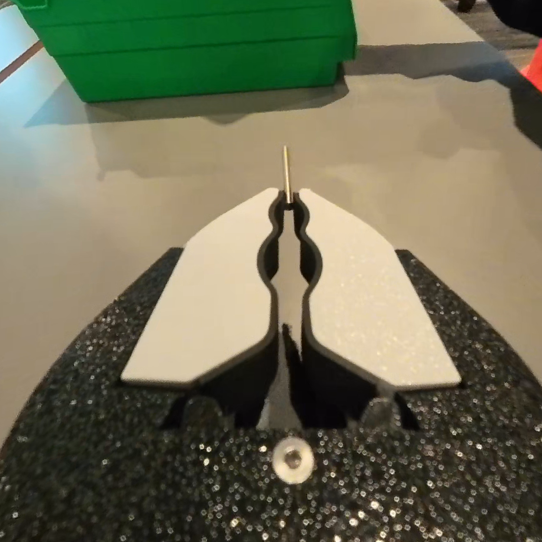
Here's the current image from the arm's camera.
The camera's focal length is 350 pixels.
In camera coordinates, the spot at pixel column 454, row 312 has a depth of 8cm.
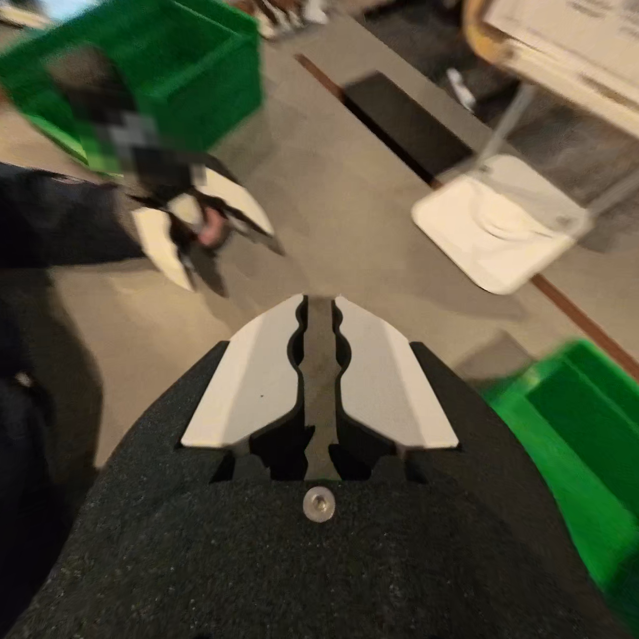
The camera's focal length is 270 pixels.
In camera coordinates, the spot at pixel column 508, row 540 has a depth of 4cm.
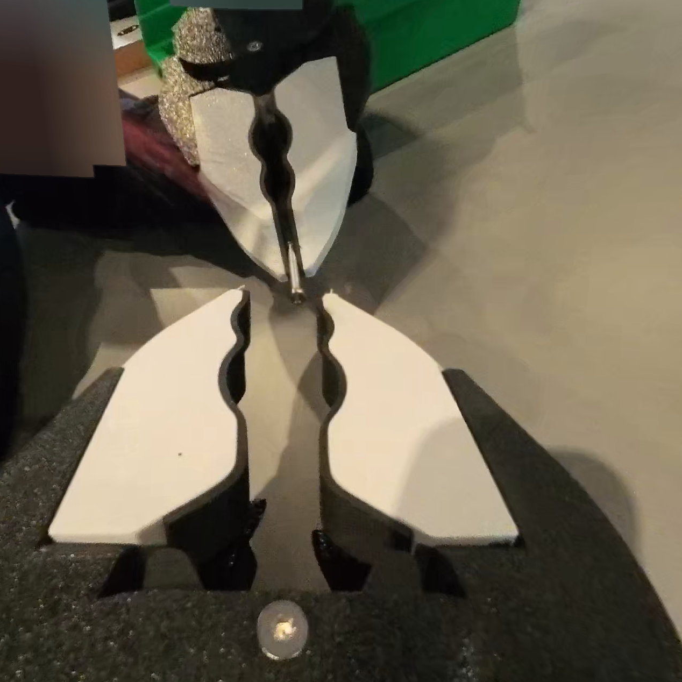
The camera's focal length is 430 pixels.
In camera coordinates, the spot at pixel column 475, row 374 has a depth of 19cm.
